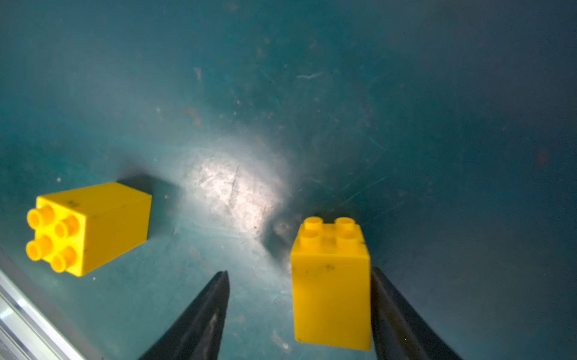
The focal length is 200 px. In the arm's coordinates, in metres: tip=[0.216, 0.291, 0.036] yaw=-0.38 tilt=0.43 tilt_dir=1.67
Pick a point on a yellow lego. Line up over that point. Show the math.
Yellow lego: pixel (89, 223)
Where the gripper would land: (287, 282)
Error right in the image ≈ -0.094 m
Error up in the image ≈ 0.025 m
Image right, in the arm's axes = (cos(yaw), sin(yaw)) = (cos(-0.38), sin(-0.38)) = (0.929, -0.371)
Image up, in the arm's axes = (-sin(yaw), cos(yaw)) = (0.371, 0.929)
Move = error right * image right + error up * image up = -0.094 * (0.929, -0.371) + 0.025 * (0.371, 0.929) = (-0.078, 0.058) m
New position = tip + move = (0.216, 0.291) + (-0.078, 0.058) = (0.138, 0.349) m
Length of the move = sqrt((-0.078)^2 + 0.058^2) = 0.097 m
Already lined up (within 0.02 m)? 0.097 >= 0.02, so no
